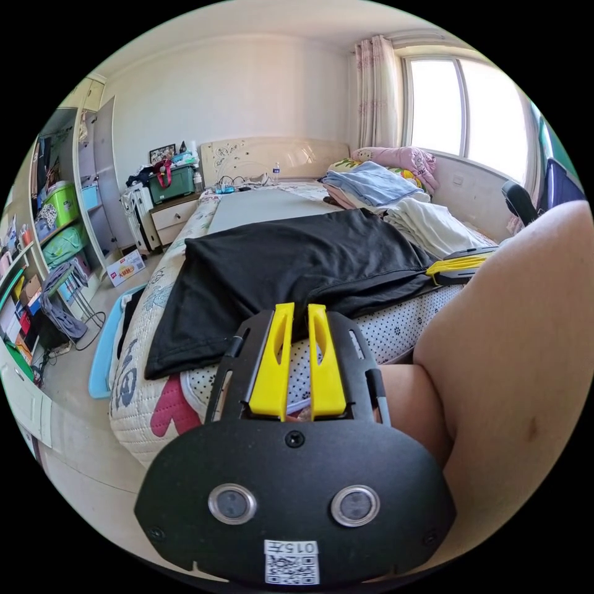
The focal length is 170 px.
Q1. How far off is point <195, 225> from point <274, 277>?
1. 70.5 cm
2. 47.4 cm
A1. 1

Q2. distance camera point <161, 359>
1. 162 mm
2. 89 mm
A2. 1

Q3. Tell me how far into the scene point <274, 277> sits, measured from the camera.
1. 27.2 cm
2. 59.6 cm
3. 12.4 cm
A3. 1

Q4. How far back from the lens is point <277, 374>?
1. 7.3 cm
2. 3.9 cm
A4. 1

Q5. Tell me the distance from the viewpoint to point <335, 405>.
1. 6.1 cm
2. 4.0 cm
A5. 1

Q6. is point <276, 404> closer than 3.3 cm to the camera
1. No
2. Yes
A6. 1

